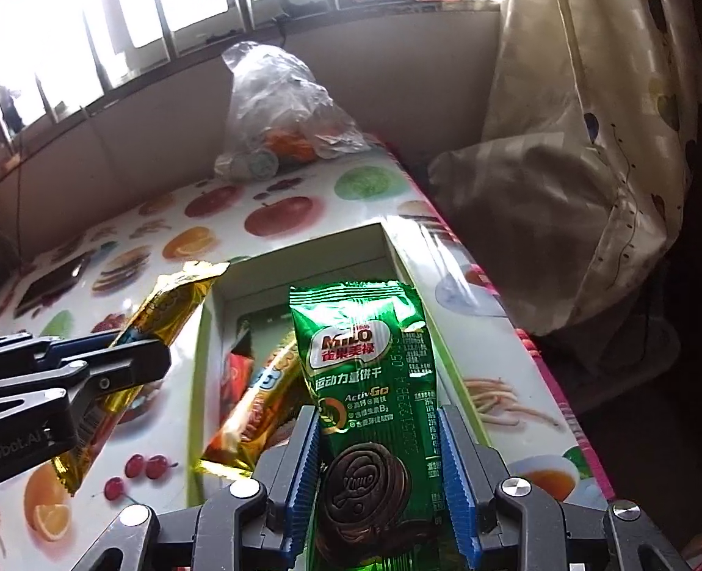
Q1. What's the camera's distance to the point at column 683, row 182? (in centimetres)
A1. 35.8 centimetres

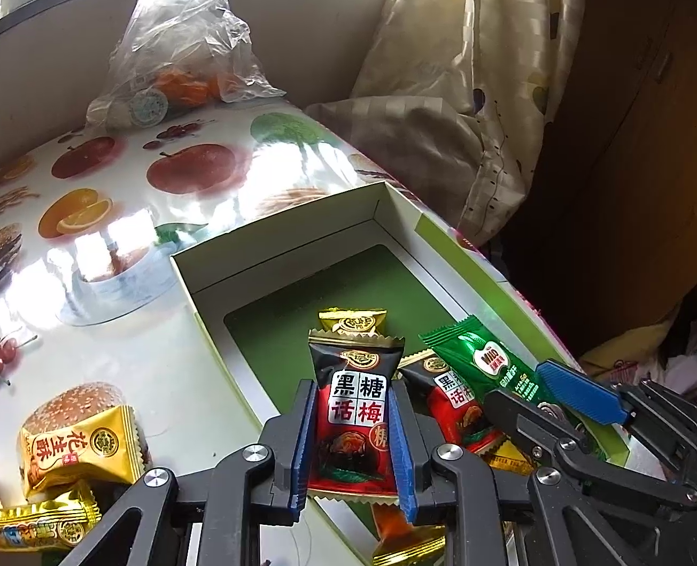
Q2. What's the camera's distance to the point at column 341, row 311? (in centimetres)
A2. 18.2 centimetres

